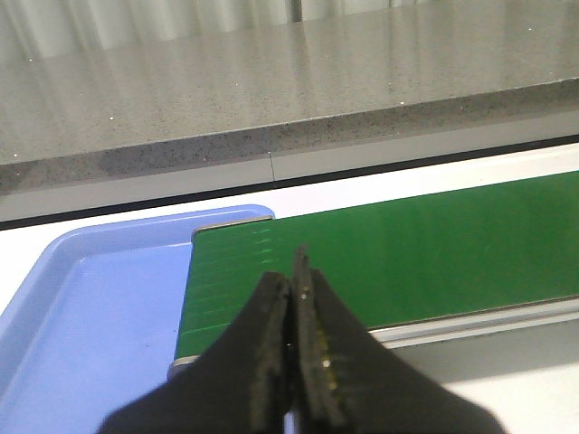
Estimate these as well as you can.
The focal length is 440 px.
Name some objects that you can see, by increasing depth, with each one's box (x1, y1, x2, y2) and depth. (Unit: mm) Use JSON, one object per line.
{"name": "green board", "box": [176, 172, 579, 358], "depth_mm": 357}
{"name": "blue plastic tray", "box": [0, 205, 273, 434], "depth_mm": 430}

